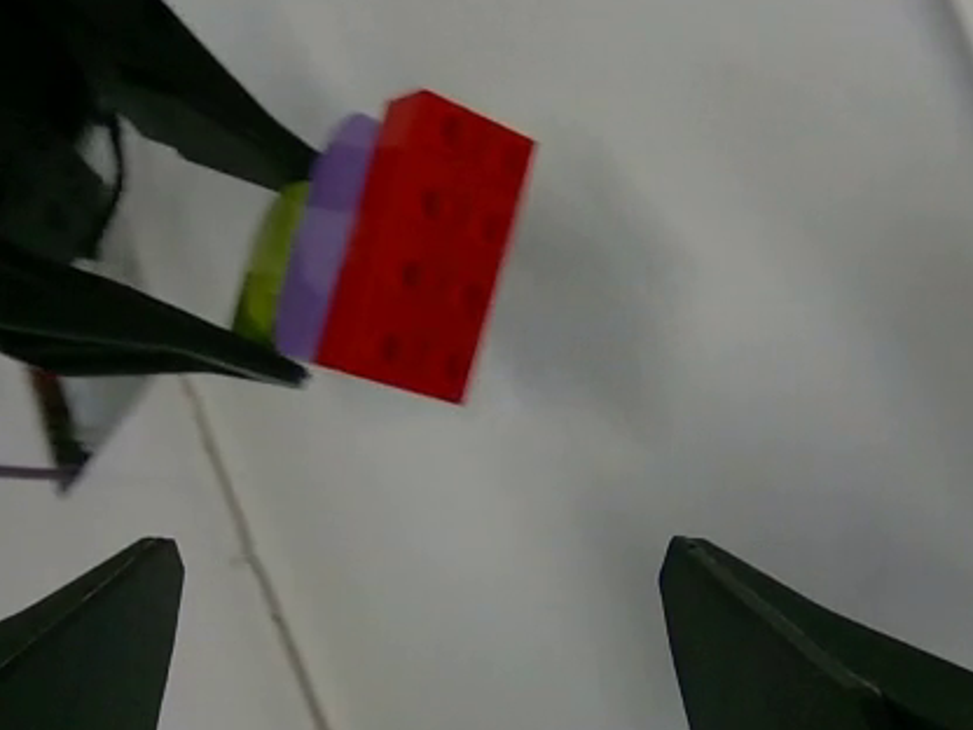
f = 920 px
The small red lego at (445, 183) length? approximately 6.1 centimeters
Depth estimate for the small red lego at (445, 183), please. approximately 19.9 centimeters
In the real world, how wide is the small red lego at (445, 183)? approximately 3.4 centimeters
